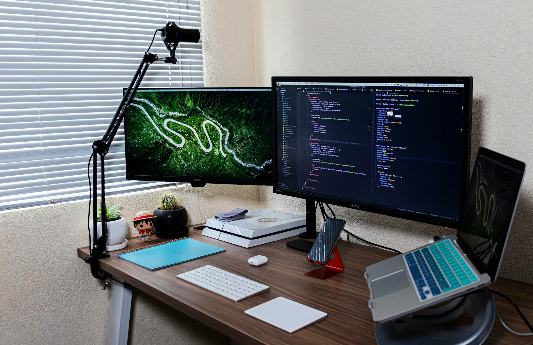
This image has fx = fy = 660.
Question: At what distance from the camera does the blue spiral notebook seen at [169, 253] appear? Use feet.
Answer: 5.9 ft

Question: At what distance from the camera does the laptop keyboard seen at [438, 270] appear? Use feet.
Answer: 4.2 ft

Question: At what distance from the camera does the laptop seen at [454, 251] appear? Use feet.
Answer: 4.3 ft

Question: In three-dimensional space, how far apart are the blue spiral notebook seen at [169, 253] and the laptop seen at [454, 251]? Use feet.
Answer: 2.6 ft

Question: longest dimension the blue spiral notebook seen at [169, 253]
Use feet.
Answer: 0.9 ft

